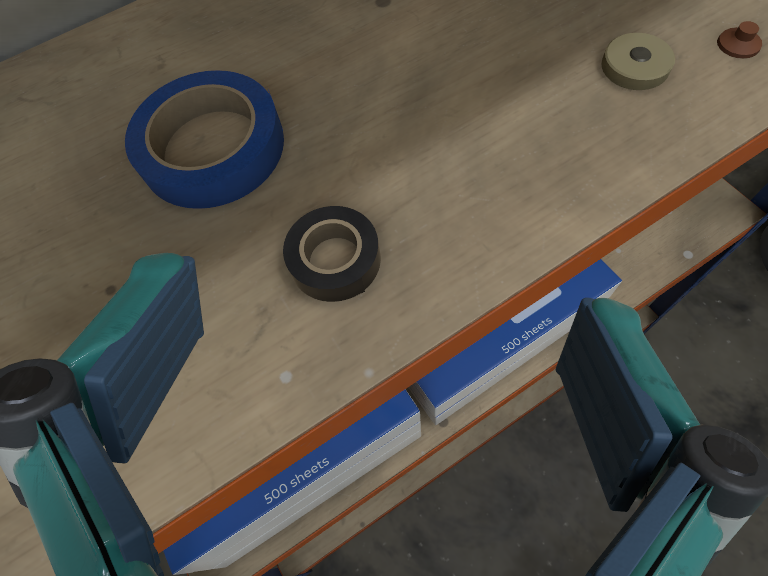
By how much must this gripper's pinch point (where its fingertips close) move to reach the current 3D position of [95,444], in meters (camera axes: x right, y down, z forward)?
(-0.045, 0.018, -0.055)

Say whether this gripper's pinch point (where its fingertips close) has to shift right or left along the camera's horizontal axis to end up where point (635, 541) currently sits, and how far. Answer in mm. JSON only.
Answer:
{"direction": "right", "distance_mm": 37}

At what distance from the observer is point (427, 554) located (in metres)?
1.112

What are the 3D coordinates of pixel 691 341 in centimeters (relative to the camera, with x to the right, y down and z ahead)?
(75.3, 13.1, 126.9)

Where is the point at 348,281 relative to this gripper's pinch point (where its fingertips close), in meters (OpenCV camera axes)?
(-0.022, -0.011, 0.186)

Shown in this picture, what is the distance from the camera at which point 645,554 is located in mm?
75

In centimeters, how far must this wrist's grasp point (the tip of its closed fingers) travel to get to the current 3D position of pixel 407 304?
19.8

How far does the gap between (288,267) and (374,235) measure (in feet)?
0.193

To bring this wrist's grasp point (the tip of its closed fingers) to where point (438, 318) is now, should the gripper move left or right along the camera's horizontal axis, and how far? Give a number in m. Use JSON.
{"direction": "right", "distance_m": 0.034}

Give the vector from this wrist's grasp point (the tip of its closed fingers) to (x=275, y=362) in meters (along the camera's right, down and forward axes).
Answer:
(-0.068, 0.040, 0.187)

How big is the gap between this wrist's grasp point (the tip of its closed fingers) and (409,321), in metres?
0.193

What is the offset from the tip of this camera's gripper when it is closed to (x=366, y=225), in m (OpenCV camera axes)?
(-0.012, -0.048, 0.203)

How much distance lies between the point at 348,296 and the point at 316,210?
63 mm

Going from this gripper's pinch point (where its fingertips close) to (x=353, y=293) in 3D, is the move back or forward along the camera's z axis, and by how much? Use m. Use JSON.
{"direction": "forward", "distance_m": 0.198}

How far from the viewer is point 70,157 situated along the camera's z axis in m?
0.410

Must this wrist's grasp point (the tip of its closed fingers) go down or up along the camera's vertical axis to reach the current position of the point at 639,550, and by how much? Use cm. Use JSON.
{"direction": "down", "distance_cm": 3.1}

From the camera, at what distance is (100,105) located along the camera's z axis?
0.433 metres

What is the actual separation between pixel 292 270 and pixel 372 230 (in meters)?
0.058

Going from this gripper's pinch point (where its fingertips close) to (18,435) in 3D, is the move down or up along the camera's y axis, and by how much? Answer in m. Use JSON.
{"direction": "down", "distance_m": 0.017}

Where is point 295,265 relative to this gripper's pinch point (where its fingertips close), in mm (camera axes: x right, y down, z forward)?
(-57, -21, 194)
